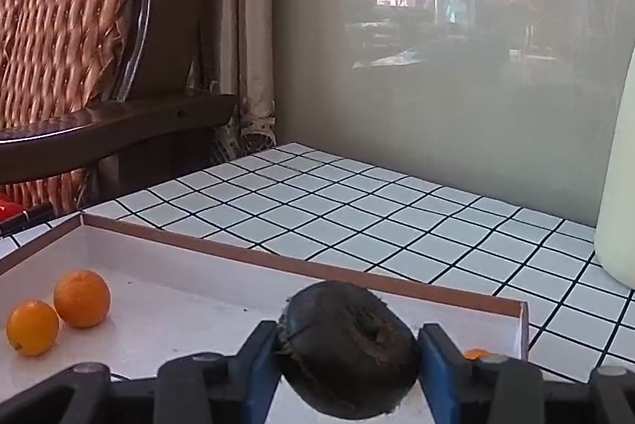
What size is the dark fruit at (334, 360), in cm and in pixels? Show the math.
Actual size ≈ 3.2 cm
Endpoints: (298, 395), (389, 309)
Size in the image = √((389 − 298)² + (395 − 309)²) = 125 px
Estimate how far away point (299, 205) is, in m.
0.54
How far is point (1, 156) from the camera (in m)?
0.47
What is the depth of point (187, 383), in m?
0.09
